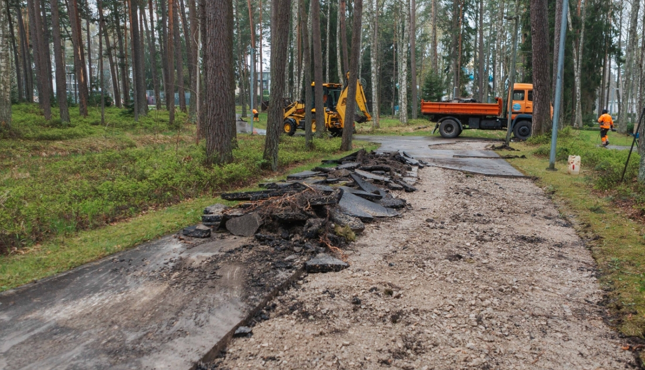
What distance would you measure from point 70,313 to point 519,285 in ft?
13.8

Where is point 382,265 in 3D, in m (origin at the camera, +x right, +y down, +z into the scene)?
(0.67, 0.90, 5.05)

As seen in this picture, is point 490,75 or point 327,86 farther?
point 490,75

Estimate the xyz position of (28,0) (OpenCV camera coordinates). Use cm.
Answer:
(-1419, -887, 2084)

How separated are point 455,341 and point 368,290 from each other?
1.05m

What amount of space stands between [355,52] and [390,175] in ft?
24.0

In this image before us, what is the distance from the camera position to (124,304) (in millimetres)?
3777

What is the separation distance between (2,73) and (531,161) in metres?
18.5

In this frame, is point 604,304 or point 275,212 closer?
point 604,304

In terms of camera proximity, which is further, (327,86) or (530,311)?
(327,86)

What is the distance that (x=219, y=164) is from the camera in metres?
10.2

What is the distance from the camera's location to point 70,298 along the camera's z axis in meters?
3.87

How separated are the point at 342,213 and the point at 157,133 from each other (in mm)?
15182

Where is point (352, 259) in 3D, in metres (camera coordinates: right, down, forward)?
(0.34, 0.87, 5.18)

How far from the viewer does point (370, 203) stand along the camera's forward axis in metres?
7.56

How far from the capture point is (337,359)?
10.4ft

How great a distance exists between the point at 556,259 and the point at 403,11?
34.5m

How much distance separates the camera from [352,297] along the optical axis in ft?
13.6

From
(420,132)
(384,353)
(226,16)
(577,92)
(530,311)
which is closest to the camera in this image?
(384,353)

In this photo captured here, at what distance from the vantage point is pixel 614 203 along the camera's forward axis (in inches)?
315

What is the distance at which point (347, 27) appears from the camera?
43548 millimetres

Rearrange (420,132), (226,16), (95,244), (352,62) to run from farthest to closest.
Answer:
1. (420,132)
2. (352,62)
3. (226,16)
4. (95,244)

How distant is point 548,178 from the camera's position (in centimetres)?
1115
